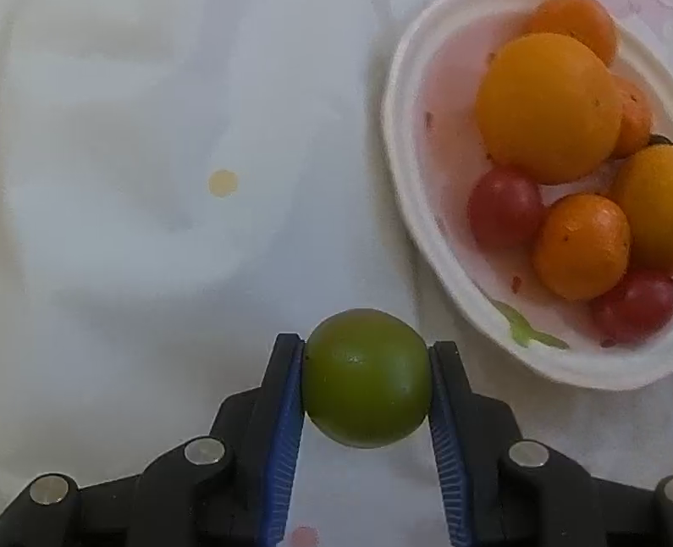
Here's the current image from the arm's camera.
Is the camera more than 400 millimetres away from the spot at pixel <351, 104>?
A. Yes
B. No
B.
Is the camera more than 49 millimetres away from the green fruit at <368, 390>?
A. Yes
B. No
A.
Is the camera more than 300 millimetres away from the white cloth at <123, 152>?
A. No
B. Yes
A.
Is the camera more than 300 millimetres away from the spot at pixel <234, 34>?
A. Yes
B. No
B.
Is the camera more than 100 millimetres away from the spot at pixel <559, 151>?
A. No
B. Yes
B.
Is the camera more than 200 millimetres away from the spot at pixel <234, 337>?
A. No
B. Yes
A.
